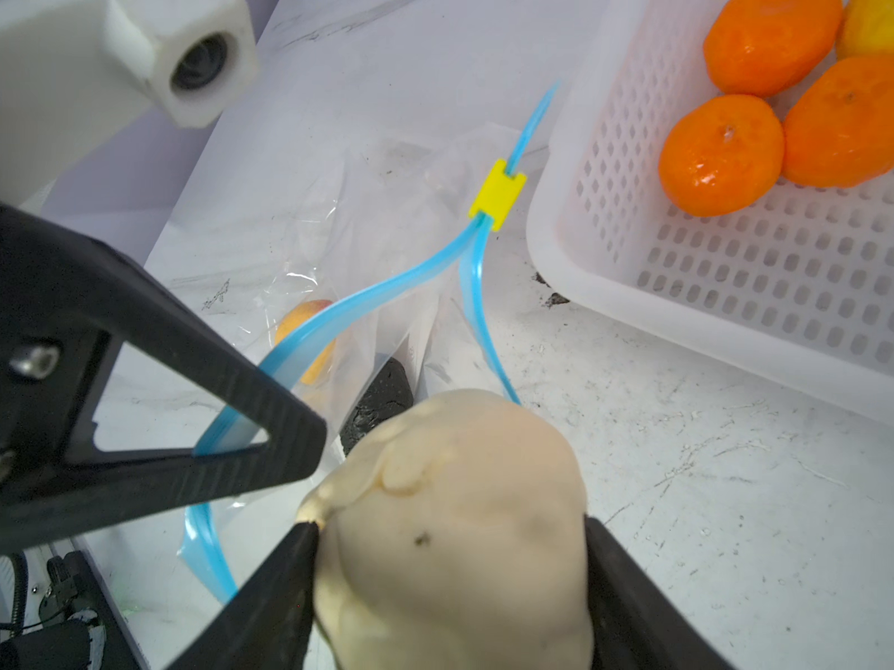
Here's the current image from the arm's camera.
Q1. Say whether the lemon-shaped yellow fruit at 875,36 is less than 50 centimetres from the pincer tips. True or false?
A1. true

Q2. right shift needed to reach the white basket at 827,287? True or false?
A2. true

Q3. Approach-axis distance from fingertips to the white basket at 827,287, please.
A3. 12.7 centimetres

